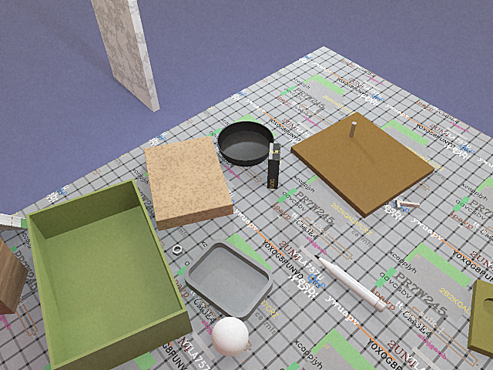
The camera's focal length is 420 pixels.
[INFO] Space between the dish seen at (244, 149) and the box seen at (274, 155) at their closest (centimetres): 1.8
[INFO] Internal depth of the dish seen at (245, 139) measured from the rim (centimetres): 1.8
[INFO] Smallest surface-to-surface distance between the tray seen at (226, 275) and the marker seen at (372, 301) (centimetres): 6.7
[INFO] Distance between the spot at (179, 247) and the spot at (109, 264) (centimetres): 9.5
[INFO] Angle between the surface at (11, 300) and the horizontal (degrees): 90
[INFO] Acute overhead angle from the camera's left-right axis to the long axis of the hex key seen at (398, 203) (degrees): 9
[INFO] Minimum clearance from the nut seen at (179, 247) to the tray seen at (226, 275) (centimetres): 2.6
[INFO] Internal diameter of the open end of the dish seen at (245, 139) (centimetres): 9.2
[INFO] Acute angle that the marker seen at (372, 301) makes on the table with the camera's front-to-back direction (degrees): 45
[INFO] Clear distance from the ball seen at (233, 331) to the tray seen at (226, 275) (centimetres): 0.5
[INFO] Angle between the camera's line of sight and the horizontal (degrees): 50
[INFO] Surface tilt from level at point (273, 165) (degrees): 90
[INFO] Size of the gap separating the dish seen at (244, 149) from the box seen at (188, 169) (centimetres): 0.7
